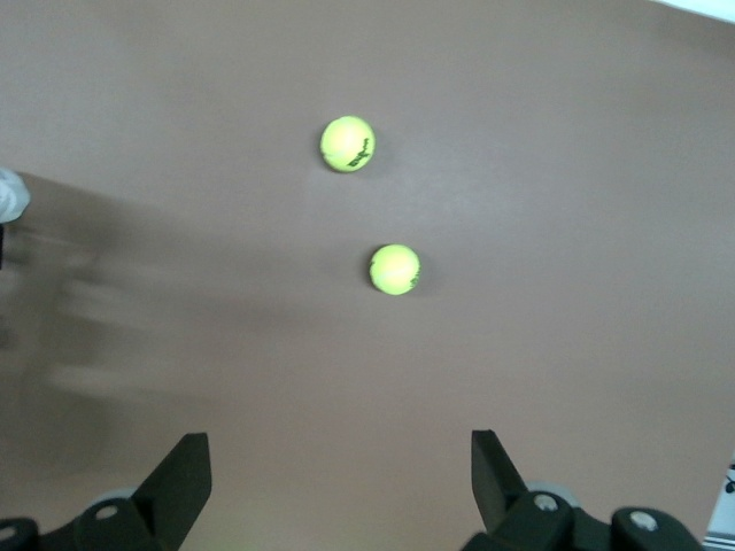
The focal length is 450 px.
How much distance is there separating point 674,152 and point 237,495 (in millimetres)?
834

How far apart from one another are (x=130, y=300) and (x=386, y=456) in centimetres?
44.4

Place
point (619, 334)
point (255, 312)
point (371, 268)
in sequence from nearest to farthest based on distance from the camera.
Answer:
1. point (371, 268)
2. point (255, 312)
3. point (619, 334)

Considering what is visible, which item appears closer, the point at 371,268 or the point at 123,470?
the point at 371,268

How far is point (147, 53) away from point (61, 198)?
226 millimetres

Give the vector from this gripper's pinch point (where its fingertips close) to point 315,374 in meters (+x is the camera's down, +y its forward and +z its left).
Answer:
(0.085, 0.496, 0.071)

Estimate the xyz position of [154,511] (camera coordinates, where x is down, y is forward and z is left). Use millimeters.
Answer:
(61, 114, 56)

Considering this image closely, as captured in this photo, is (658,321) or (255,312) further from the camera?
(658,321)

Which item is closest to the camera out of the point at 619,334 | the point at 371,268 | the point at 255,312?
the point at 371,268

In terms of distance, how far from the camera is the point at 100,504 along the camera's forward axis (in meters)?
0.10

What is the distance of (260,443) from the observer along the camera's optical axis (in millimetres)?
670

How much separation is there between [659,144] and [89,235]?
82.0cm

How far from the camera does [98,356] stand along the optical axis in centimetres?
63.2

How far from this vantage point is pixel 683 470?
730 millimetres

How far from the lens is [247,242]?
0.62 metres

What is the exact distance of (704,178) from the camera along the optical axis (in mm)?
653

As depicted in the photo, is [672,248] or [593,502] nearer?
[672,248]

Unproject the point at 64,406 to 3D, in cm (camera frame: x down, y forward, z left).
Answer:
(18.9, 64.0, 44.4)

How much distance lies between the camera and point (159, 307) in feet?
2.06

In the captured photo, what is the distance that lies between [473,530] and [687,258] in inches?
21.46

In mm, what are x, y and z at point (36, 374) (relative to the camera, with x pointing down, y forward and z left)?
(140, 630, 478)

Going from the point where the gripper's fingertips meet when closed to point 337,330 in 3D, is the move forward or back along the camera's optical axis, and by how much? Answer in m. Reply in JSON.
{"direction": "forward", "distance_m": 0.487}

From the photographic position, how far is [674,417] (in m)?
0.71

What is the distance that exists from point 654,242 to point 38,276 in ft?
2.92

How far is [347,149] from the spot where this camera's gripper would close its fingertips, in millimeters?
448

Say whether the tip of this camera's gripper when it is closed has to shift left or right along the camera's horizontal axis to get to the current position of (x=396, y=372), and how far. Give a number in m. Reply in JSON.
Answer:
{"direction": "right", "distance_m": 0.051}

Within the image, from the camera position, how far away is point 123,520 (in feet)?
0.33
